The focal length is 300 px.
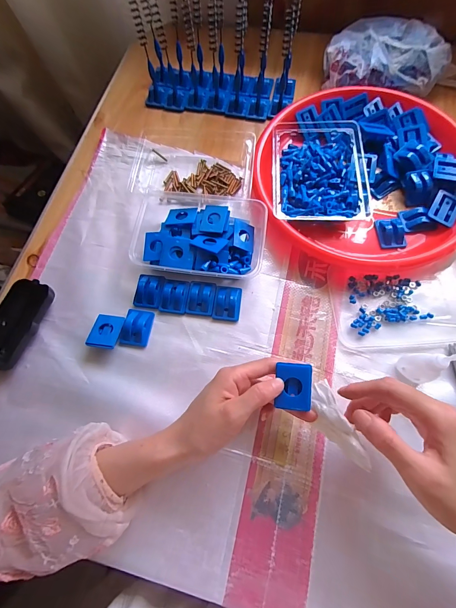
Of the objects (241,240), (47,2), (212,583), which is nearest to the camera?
(212,583)

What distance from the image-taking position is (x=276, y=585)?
0.932ft

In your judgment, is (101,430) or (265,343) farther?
(265,343)

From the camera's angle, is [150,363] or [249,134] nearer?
[150,363]

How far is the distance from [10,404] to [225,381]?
27.3 centimetres

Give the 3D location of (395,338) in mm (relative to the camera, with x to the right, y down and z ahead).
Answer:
(200, 41, 359)

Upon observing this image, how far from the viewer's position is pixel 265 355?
36.4 cm

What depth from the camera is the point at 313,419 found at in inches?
11.37

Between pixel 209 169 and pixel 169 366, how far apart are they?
0.297 m

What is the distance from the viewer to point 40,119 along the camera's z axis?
72.8cm

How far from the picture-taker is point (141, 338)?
36.5 centimetres

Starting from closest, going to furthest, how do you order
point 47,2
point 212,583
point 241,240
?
point 212,583, point 241,240, point 47,2

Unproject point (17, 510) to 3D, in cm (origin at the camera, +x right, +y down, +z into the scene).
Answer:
(-17.5, 17.2, 25.0)

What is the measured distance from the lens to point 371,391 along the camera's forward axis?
0.260 m

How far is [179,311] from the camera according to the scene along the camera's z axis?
0.381 m

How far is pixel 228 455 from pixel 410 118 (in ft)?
1.688

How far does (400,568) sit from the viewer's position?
0.944 feet

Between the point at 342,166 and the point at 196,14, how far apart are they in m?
0.311

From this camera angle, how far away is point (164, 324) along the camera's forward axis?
0.384 metres

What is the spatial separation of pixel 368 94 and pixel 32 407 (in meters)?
0.633

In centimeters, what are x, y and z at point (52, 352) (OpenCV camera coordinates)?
(-21.7, 5.9, 37.2)

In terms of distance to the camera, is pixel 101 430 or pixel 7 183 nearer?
pixel 101 430

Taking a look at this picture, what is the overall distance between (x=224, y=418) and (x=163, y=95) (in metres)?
0.523
